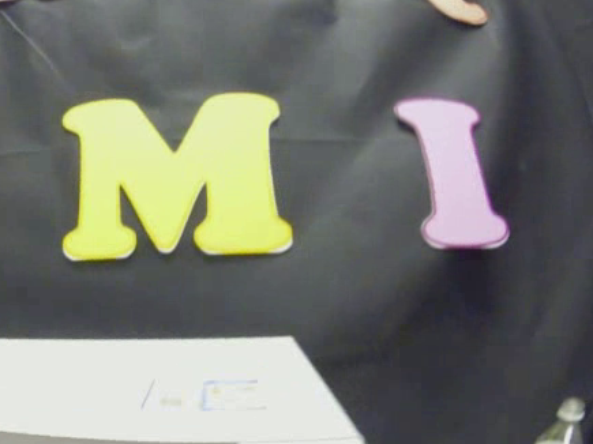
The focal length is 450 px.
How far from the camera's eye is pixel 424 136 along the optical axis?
2.471ft

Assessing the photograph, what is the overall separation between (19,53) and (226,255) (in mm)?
580

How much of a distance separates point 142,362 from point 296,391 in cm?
16.0

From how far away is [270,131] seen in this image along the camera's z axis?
2.403ft

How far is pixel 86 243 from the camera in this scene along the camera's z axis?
63.1 centimetres

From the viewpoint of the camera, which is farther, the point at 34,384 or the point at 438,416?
the point at 438,416

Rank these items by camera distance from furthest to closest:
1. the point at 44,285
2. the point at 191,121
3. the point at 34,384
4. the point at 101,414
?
the point at 191,121 > the point at 44,285 > the point at 34,384 > the point at 101,414

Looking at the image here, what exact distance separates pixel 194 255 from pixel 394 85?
1.691 ft

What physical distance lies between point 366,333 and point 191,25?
68.2 cm

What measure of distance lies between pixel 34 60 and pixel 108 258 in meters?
0.454

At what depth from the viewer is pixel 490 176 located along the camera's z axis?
0.757 metres

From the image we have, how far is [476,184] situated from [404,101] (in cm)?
20.2

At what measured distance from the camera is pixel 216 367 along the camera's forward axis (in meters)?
0.384

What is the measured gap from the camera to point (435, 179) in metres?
0.739

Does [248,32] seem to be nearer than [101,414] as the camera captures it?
No

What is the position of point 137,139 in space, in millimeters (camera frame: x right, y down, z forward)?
(-248, -162, 680)

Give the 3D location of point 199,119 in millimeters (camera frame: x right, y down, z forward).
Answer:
(-149, -200, 713)

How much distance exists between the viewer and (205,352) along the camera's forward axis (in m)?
0.440

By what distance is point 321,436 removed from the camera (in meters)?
0.237

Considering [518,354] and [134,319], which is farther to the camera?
[518,354]

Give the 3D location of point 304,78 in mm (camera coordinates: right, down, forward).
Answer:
(34, -295, 763)

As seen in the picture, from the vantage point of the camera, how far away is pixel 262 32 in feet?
2.509

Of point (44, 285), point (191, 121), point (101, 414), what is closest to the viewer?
point (101, 414)
